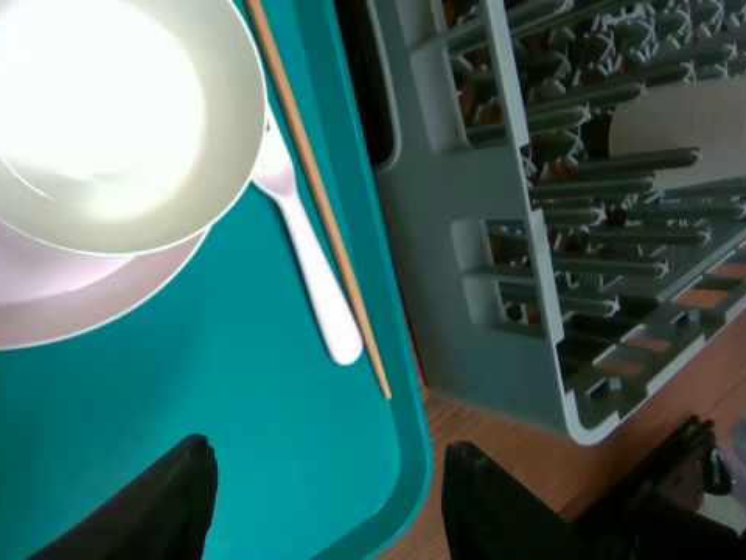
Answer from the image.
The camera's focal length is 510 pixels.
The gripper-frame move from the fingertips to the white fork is 28 millimetres to the left, 10 millimetres up and 187 millimetres forward.
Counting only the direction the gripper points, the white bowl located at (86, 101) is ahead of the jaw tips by 156 millimetres.
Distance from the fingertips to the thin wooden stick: 197 millimetres.
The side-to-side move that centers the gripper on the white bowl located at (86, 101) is 105 millimetres to the left.
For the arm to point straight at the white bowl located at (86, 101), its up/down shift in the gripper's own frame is 47 millimetres up.
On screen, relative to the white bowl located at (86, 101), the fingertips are lower.
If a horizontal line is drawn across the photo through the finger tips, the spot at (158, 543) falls below it.
